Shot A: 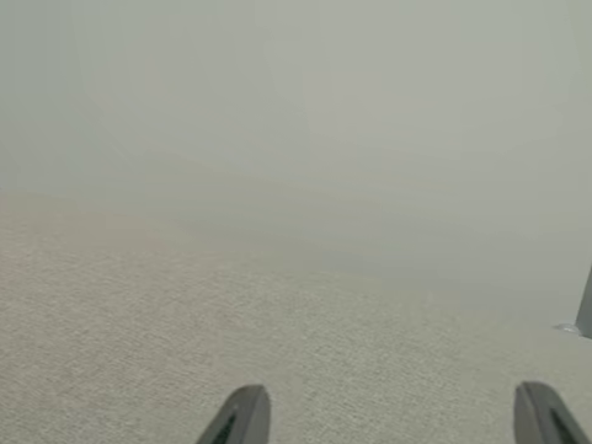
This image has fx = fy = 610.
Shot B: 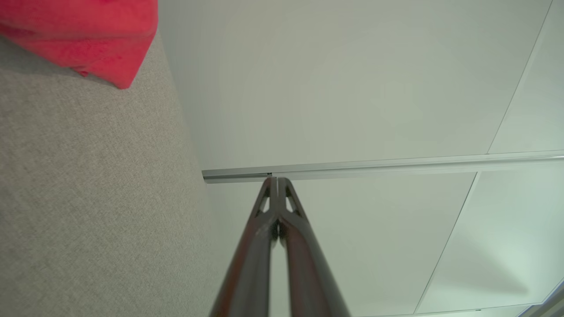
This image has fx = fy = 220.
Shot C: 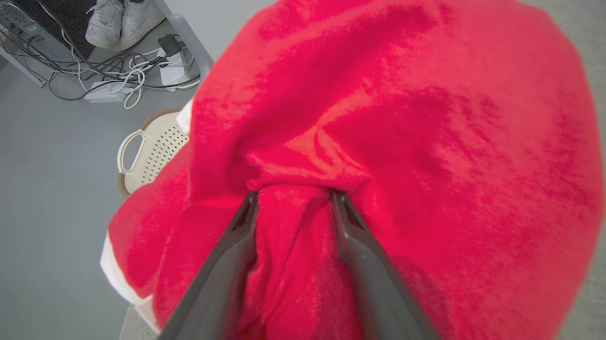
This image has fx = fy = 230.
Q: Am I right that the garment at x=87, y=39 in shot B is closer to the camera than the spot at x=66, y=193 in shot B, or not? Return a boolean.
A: True
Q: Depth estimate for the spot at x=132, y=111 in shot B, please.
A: About 22.2 cm.
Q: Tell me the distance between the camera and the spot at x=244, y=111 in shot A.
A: About 65.4 cm.
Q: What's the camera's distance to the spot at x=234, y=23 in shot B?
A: About 42.9 cm.
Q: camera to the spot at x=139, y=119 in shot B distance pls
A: About 23.1 cm.
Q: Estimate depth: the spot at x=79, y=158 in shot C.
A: About 74.3 cm.
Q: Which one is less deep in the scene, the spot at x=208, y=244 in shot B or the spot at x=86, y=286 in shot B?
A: The spot at x=86, y=286 in shot B.
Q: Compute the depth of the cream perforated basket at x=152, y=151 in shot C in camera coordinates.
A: About 52.7 cm.
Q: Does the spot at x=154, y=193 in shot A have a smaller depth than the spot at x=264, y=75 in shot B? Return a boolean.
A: False
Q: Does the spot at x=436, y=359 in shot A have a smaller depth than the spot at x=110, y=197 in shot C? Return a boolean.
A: True
